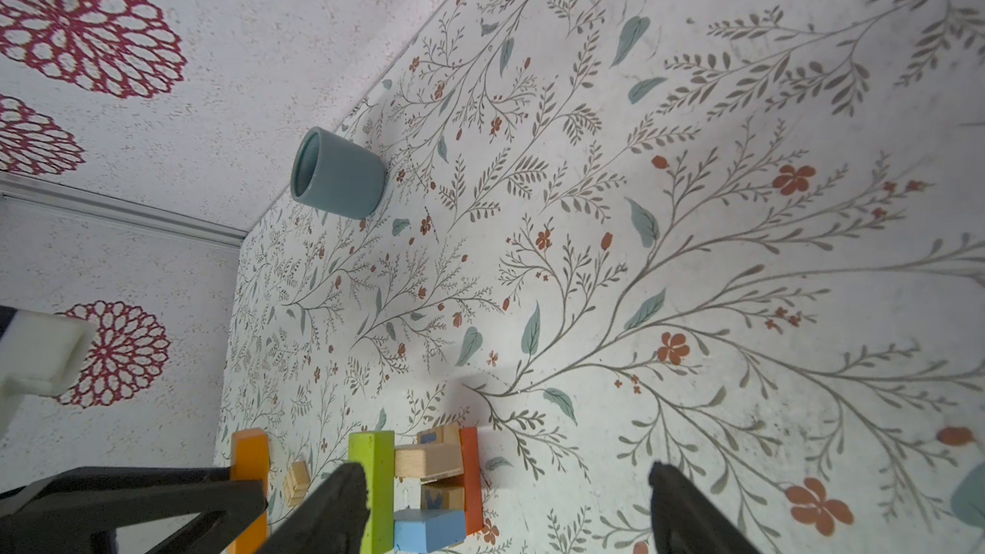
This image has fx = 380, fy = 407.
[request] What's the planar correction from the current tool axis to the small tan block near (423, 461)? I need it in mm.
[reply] left: 46 millimetres, down: 98 millimetres
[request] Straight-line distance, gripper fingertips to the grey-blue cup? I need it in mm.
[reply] approx. 362 millimetres
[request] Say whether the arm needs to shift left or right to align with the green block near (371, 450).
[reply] left
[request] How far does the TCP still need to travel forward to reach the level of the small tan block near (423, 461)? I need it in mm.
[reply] approx. 84 millimetres
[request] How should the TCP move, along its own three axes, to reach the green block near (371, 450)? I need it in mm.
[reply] left: 78 millimetres, down: 100 millimetres, forward: 92 millimetres
